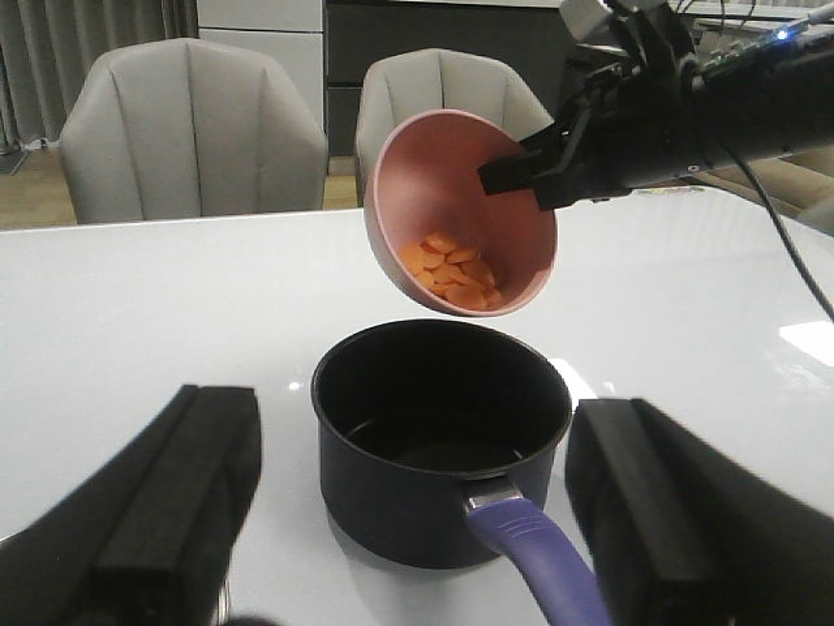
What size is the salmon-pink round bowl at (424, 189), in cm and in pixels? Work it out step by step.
True span ≈ 13.0 cm
Edge pixels: (409, 118), (502, 314)
Span in the image = √((502 − 409)² + (314 − 118)²) = 217 px
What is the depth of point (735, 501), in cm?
8.5
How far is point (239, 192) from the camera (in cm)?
129.0
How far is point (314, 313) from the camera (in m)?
0.667
